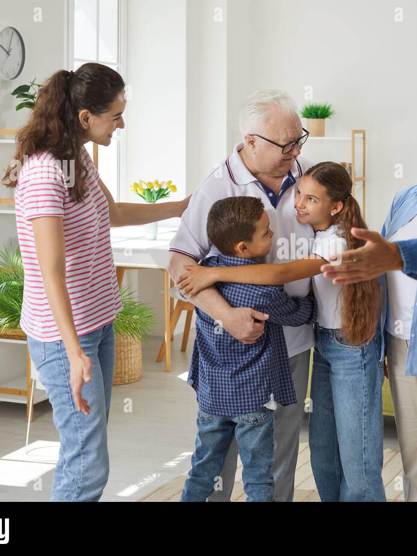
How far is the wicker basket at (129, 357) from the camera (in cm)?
465.2
